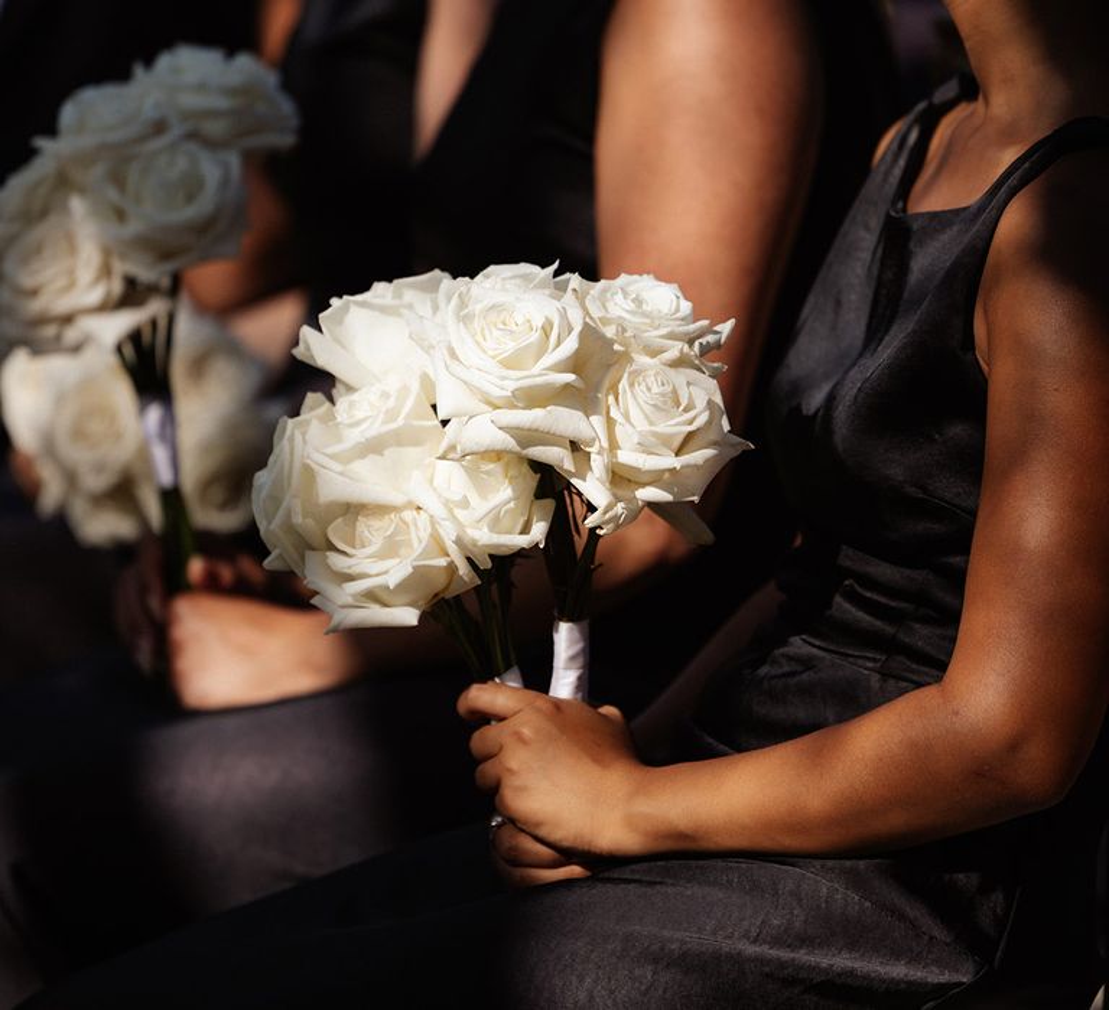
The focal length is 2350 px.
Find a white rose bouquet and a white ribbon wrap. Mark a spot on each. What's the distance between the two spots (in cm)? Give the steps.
White rose bouquet: pixel (488, 446), depth ≈ 103.4 cm
White ribbon wrap: pixel (161, 437), depth ≈ 154.6 cm
Offset across the image ≈ 23.1 cm
Depth offset = 154.6 - 103.4 = 51.2 cm
Distance = √(offset across the image² + depth offset²) = √(23.1² + 51.2²) = 56.2 cm
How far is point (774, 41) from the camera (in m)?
1.346
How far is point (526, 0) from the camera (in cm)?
153.1
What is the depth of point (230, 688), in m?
1.497
